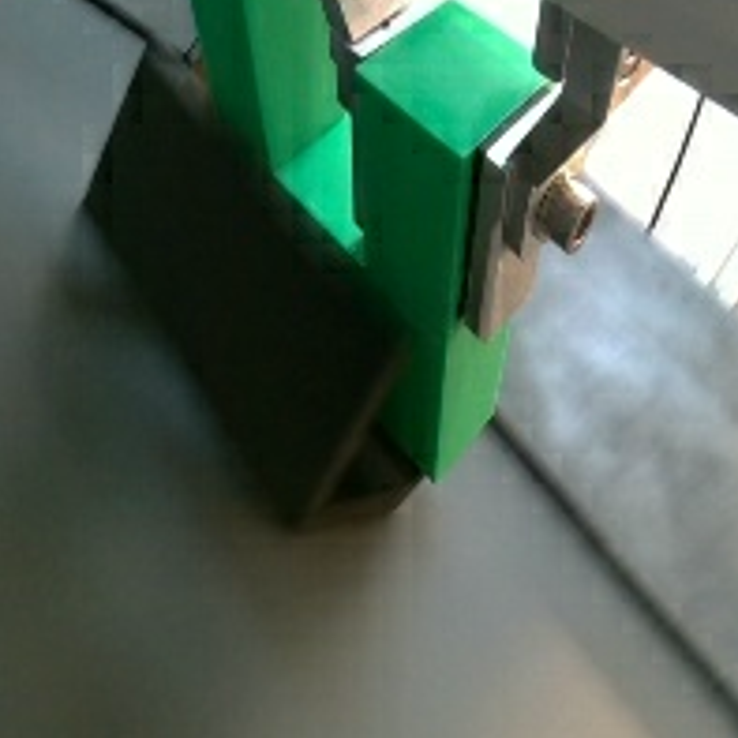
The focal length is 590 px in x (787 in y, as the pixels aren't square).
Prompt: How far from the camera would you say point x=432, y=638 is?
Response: about 16.0 centimeters

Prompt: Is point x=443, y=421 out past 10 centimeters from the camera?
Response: yep

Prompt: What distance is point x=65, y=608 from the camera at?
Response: about 9.7 centimeters

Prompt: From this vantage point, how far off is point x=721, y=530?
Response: about 33.3 centimeters

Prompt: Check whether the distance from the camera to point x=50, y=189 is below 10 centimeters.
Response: nope

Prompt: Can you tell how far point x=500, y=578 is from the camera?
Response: about 21.7 centimeters

